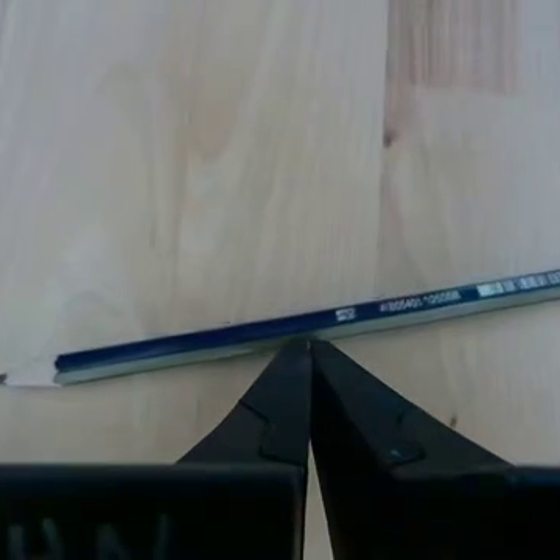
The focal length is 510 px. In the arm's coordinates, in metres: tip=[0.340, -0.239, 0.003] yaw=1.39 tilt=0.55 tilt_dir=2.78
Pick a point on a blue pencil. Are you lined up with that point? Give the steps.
Blue pencil: at (357, 324)
Where the gripper would land: (301, 373)
Offset right in the picture ≈ 0.012 m
Offset up in the picture ≈ 0.010 m
Picture right, in the arm's axes = (cos(yaw), sin(yaw)) = (cos(1.39), sin(1.39)) = (0.180, 0.984)
Picture up, in the arm's axes = (-sin(yaw), cos(yaw)) = (-0.984, 0.180)
Move = offset right × picture right + offset up × picture up = 0.012 × (0.180, 0.984) + 0.010 × (-0.984, 0.180) = (-0.008, 0.014) m
New position = tip + move = (0.340, -0.239) + (-0.008, 0.014) = (0.332, -0.225) m
Length of the move = √((-0.008)² + 0.014²) = 0.016 m
Lined up (within 0.02 m)? 0.016 < 0.02, so yes
